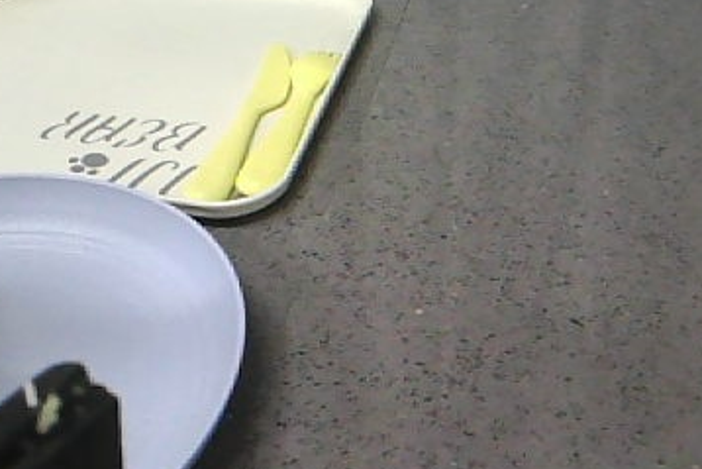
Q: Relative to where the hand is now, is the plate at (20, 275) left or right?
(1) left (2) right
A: 1
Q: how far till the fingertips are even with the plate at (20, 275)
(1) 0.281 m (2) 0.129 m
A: 1
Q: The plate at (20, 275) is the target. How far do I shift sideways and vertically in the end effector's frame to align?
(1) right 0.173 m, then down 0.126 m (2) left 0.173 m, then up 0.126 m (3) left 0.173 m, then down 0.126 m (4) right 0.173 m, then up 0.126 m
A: 3
